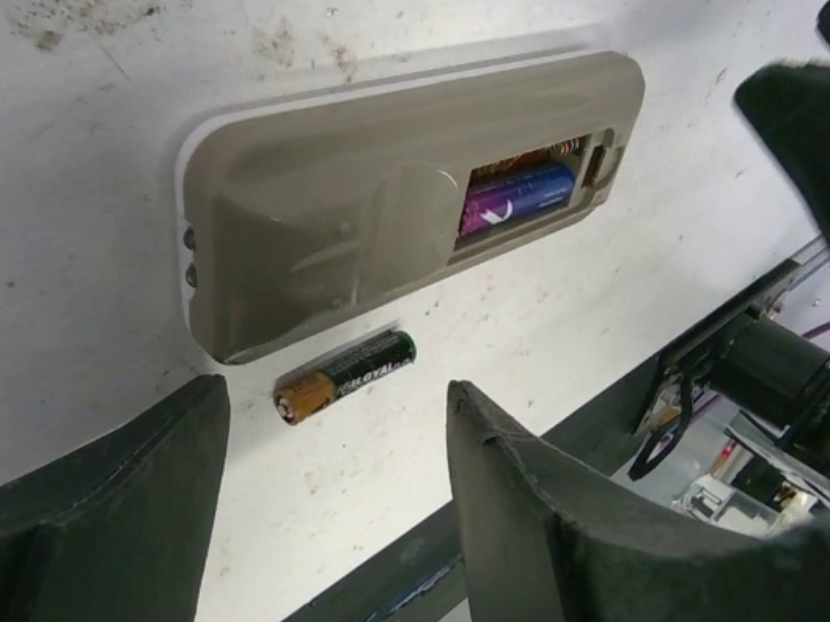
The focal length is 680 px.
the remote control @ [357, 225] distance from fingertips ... 0.04 m.
